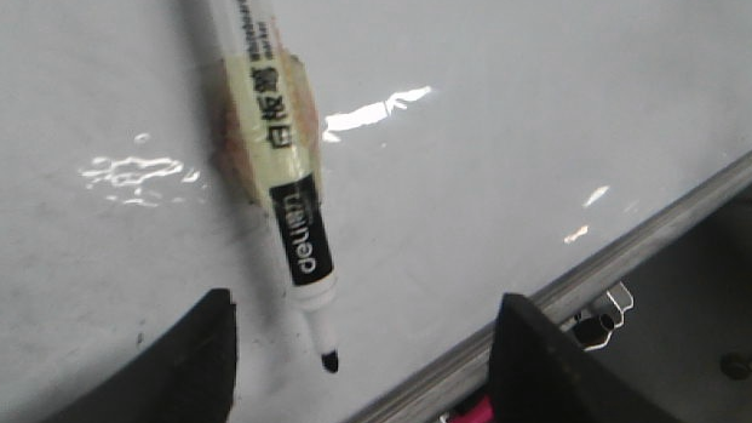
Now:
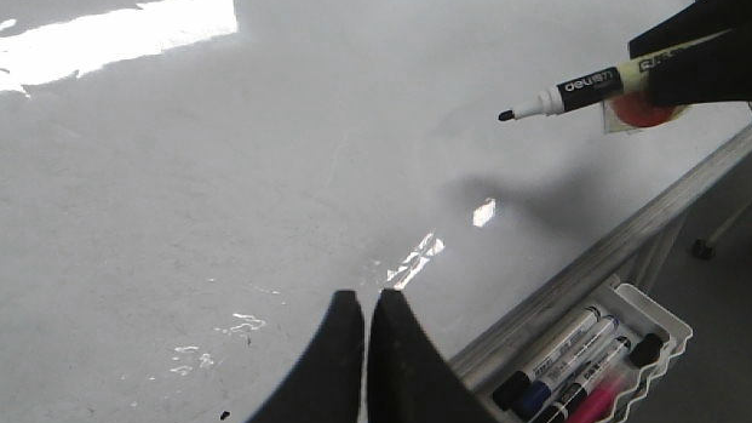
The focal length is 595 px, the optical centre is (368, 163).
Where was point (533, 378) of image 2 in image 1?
hidden
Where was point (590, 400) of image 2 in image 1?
hidden
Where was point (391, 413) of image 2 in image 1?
on the gripper
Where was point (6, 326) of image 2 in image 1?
out of view
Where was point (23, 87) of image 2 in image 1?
out of view
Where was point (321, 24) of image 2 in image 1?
out of view
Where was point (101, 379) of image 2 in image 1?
out of view
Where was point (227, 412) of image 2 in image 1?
out of view
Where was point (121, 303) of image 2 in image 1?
out of view
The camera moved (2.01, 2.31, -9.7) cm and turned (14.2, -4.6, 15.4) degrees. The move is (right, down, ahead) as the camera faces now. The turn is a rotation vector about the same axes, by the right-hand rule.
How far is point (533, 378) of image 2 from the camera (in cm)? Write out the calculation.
Match in image 1: hidden, so can't triangulate
Depth: about 47.8 cm
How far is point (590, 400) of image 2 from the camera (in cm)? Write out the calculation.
Match in image 1: hidden, so can't triangulate
Depth: about 46.4 cm
